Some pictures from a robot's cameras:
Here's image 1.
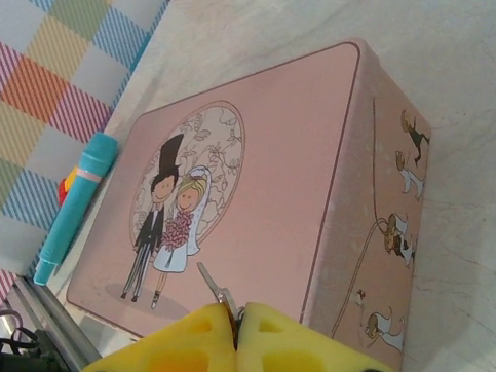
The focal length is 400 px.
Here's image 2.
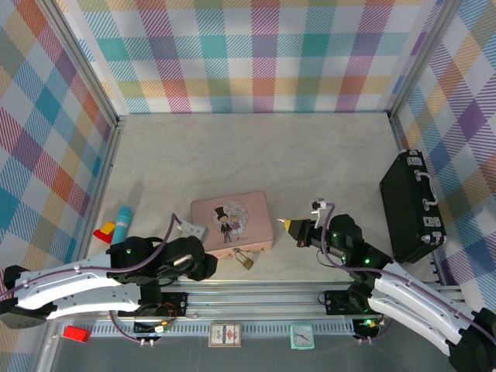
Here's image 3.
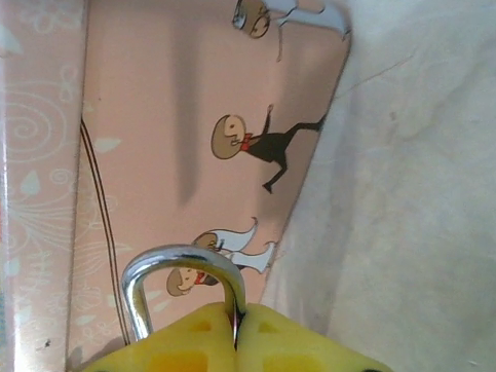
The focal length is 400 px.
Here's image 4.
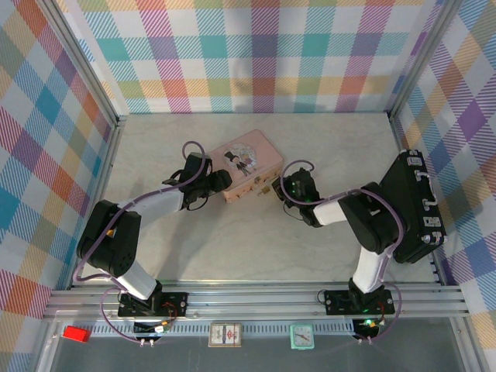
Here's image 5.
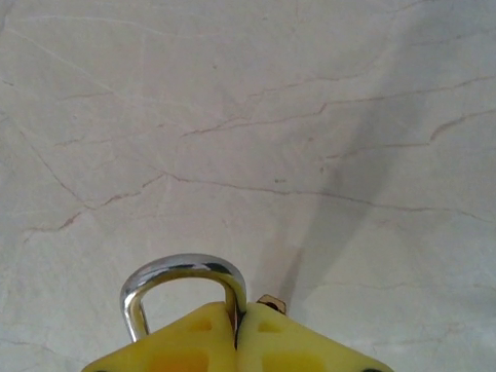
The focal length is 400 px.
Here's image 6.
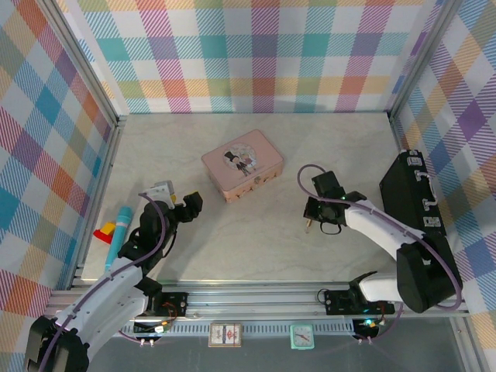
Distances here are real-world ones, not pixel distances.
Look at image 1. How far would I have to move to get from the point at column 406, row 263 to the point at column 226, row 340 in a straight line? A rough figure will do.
172 millimetres
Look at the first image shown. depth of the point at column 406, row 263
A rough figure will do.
221 millimetres
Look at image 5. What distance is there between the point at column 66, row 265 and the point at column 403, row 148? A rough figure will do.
134 millimetres
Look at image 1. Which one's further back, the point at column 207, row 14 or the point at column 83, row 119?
The point at column 83, row 119
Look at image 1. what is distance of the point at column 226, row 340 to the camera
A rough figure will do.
74 millimetres
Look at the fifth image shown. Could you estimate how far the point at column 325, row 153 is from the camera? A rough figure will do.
135 millimetres
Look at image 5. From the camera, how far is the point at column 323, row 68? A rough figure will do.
132 millimetres
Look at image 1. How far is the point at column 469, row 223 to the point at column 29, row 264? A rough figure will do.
721 millimetres
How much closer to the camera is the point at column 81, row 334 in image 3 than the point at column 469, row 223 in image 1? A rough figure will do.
106 millimetres
